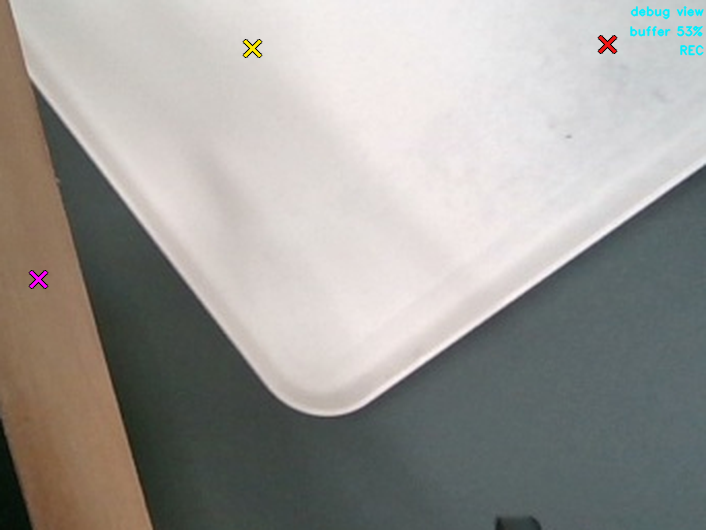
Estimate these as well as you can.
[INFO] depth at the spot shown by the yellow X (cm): 36.5
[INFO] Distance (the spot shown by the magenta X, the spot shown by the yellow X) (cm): 20.0
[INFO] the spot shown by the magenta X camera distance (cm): 19.7
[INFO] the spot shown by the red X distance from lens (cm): 34.1
